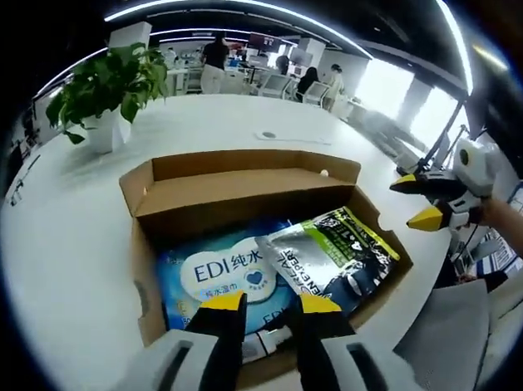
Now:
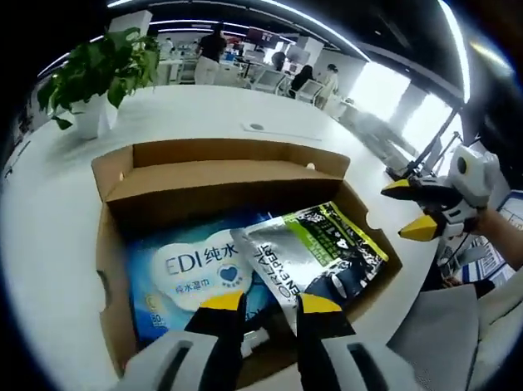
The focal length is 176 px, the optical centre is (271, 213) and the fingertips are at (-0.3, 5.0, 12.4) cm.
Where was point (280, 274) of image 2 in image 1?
[302, 276]
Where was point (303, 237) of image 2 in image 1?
[320, 242]
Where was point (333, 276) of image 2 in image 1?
[349, 276]
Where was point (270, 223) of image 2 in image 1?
[290, 230]
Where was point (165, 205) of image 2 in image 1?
[191, 217]
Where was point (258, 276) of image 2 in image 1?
[282, 279]
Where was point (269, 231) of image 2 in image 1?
[290, 237]
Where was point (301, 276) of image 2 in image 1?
[320, 277]
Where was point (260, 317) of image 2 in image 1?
[284, 316]
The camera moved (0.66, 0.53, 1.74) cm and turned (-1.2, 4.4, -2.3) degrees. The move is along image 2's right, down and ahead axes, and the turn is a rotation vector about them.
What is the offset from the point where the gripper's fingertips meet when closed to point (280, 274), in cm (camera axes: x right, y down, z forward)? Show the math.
Match in image 1: (302, 276)
Lens distortion: small
Corrected for the turn = (302, 276) rotated by (1.2, -4.4, 2.3) degrees = (286, 272)
Parallax in x = 286 - 280 = 6 px, too small to triangulate
Depth by eye ≈ 14.4 cm
Right of the camera ≈ 0.8 cm
Down from the camera ≈ 5.3 cm
Offset = (right, down, depth) - fingertips = (0.8, 5.3, 14.4) - (-0.3, 5.0, 12.4) = (1.1, 0.3, 2.0) cm
Between the fingers? no
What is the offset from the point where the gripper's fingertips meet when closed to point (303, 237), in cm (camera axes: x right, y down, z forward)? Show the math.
Match in image 1: (320, 242)
Lens distortion: small
Corrected for the turn = (320, 242) rotated by (1.2, -4.4, 2.3) degrees = (304, 239)
Parallax in y = 239 - 237 = 2 px, too small to triangulate
Depth by eye ≈ 18.2 cm
Right of the camera = (x - centre x) · depth / focal length = (303 - 271) · 18.2 / 176 = 3.3 cm
Down from the camera = (y - centre y) · depth / focal length = (237 - 213) · 18.2 / 176 = 2.5 cm
Offset = (right, down, depth) - fingertips = (3.3, 2.5, 18.2) - (-0.3, 5.0, 12.4) = (3.6, -2.5, 5.8) cm
Between the fingers? no
